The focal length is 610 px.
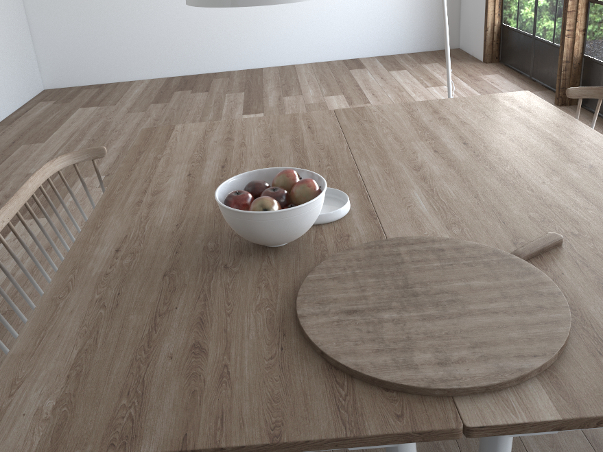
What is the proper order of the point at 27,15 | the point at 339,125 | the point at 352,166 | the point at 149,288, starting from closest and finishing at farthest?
the point at 149,288 → the point at 352,166 → the point at 339,125 → the point at 27,15

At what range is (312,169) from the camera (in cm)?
223

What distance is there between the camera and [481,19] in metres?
6.66

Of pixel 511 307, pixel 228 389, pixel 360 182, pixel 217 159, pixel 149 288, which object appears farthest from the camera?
pixel 217 159

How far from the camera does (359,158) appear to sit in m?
2.30

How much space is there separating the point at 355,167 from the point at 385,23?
5661 millimetres

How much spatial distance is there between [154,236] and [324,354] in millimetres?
790

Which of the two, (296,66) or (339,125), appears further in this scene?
(296,66)

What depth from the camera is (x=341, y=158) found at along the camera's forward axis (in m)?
2.32

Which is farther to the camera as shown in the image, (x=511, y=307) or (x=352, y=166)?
(x=352, y=166)

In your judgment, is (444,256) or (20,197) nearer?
(444,256)

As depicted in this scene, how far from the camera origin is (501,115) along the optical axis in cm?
263

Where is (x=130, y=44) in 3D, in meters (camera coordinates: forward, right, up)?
(7.25, -2.11, 2.23)

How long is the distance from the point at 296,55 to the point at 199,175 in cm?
554

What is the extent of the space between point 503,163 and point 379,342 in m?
1.12

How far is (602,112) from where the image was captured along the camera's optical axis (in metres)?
4.74

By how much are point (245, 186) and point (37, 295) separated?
70.2 inches

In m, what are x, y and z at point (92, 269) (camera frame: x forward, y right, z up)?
(1.68, -0.58, -0.12)

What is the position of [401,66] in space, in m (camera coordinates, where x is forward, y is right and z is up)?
(6.92, 1.14, 1.83)

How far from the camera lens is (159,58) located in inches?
289

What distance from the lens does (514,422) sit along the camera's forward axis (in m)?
1.10

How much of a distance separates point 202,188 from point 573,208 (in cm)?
120

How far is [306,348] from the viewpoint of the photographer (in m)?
1.31
